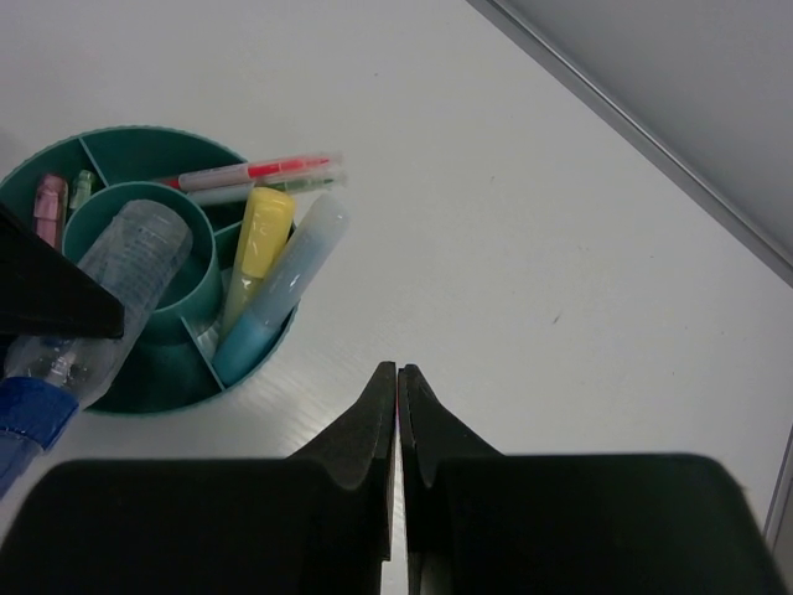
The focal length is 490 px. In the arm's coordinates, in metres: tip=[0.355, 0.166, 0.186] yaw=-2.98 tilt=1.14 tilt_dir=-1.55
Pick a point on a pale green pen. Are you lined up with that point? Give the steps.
Pale green pen: pixel (280, 187)
Spot straight below the gripper: (312, 409)
Offset right in the picture ~ -0.034 m
Offset up in the picture ~ 0.106 m
Picture right, in the arm's axes = (cos(yaw), sin(yaw)) = (cos(-2.98), sin(-2.98)) = (-0.987, -0.161)
Picture up, in the arm's axes = (-sin(yaw), cos(yaw)) = (0.161, -0.987)
Move = offset right * picture right + offset up * picture up = -0.034 * (-0.987, -0.161) + 0.106 * (0.161, -0.987) = (0.051, -0.099) m
New position = tip + move = (0.355, 0.166) + (0.051, -0.099) = (0.406, 0.067) m
Length of the move = sqrt(0.051**2 + (-0.099)**2) = 0.111 m
Lined up (within 0.02 m)? 0.111 >= 0.02, so no
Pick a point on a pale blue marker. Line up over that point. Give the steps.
Pale blue marker: pixel (280, 298)
Spot straight below the gripper: (312, 409)
Offset right in the picture ~ -0.030 m
Offset up in the picture ~ 0.050 m
Picture right, in the arm's axes = (cos(yaw), sin(yaw)) = (cos(-2.98), sin(-2.98)) = (-0.987, -0.161)
Picture up, in the arm's axes = (-sin(yaw), cos(yaw)) = (0.161, -0.987)
Move = offset right * picture right + offset up * picture up = -0.030 * (-0.987, -0.161) + 0.050 * (0.161, -0.987) = (0.038, -0.045) m
New position = tip + move = (0.355, 0.166) + (0.038, -0.045) = (0.393, 0.121) m
Length of the move = sqrt(0.038**2 + (-0.045)**2) = 0.059 m
Lined up before the move (within 0.02 m)? 0.059 >= 0.02, so no
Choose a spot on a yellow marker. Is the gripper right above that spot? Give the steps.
Yellow marker: pixel (258, 242)
Spot straight below the gripper: (312, 409)
Offset right in the picture ~ -0.044 m
Offset up in the picture ~ 0.077 m
Picture right, in the arm's axes = (cos(yaw), sin(yaw)) = (cos(-2.98), sin(-2.98)) = (-0.987, -0.161)
Picture up, in the arm's axes = (-sin(yaw), cos(yaw)) = (0.161, -0.987)
Move = offset right * picture right + offset up * picture up = -0.044 * (-0.987, -0.161) + 0.077 * (0.161, -0.987) = (0.056, -0.069) m
New position = tip + move = (0.355, 0.166) + (0.056, -0.069) = (0.411, 0.097) m
Length of the move = sqrt(0.056**2 + (-0.069)**2) = 0.089 m
Lined up (within 0.02 m)? 0.089 >= 0.02, so no
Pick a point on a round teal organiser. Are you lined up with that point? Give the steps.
Round teal organiser: pixel (161, 134)
Spot straight below the gripper: (312, 409)
Offset right in the picture ~ -0.097 m
Offset up in the picture ~ 0.135 m
Picture right, in the arm's axes = (cos(yaw), sin(yaw)) = (cos(-2.98), sin(-2.98)) = (-0.987, -0.161)
Picture up, in the arm's axes = (-sin(yaw), cos(yaw)) = (0.161, -0.987)
Move = offset right * picture right + offset up * picture up = -0.097 * (-0.987, -0.161) + 0.135 * (0.161, -0.987) = (0.117, -0.118) m
New position = tip + move = (0.355, 0.166) + (0.117, -0.118) = (0.472, 0.048) m
Length of the move = sqrt(0.117**2 + (-0.118)**2) = 0.166 m
Lined up (within 0.02 m)? 0.166 >= 0.02, so no
